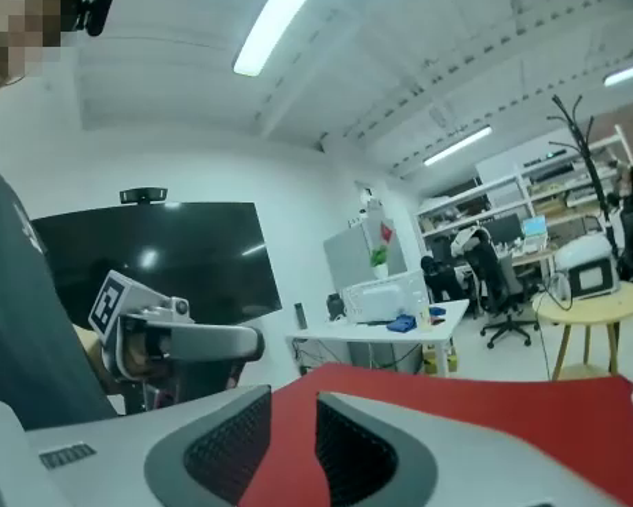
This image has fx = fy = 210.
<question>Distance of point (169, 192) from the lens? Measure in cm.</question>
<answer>Maybe 132.9 cm.</answer>
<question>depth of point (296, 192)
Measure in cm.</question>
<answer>About 213.3 cm.</answer>
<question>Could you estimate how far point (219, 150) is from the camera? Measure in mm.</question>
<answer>Close to 1705 mm.</answer>
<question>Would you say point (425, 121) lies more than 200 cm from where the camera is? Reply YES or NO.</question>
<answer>YES</answer>
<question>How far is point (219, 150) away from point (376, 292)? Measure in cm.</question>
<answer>Straight line: 175.6 cm.</answer>
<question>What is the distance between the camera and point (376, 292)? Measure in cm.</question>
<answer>Depth: 119.6 cm.</answer>
